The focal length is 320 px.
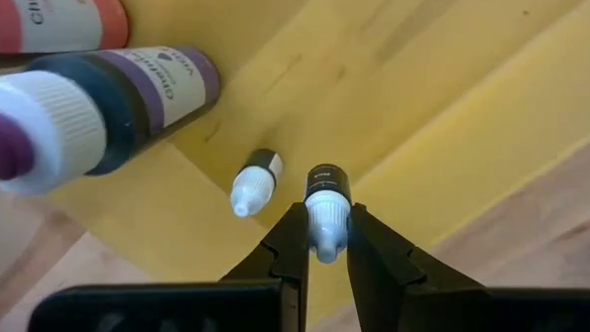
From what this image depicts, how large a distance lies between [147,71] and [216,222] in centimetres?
10.7

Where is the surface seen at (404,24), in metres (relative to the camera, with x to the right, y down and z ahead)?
(0.049, -0.063, 0.141)

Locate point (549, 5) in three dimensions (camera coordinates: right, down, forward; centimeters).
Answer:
(10.8, -6.8, 13.1)

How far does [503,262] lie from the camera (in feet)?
0.590

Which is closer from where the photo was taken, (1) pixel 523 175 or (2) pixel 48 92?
(2) pixel 48 92

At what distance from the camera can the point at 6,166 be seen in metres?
0.067

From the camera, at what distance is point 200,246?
0.199 m

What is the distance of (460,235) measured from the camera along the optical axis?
0.177 meters

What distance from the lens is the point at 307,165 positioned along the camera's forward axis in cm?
17.0

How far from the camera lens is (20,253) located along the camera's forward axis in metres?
0.218

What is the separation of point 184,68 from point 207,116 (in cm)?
4.2

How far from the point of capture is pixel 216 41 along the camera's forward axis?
15.6 centimetres

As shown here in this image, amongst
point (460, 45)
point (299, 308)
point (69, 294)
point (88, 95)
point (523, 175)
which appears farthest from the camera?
point (523, 175)

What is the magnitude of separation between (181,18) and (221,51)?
0.024m

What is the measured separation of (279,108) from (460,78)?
8.7 cm

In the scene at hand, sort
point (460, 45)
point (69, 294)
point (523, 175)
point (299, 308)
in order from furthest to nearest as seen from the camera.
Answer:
point (523, 175) → point (460, 45) → point (299, 308) → point (69, 294)

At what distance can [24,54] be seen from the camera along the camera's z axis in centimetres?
10.4

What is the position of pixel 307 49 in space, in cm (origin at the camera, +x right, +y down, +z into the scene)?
(0.6, -5.5, 15.0)

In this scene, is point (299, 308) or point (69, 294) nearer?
point (69, 294)

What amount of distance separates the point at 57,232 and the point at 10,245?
39 mm

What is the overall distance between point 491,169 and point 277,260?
14.3 cm

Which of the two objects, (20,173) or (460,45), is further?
(460,45)

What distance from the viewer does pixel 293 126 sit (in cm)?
16.4
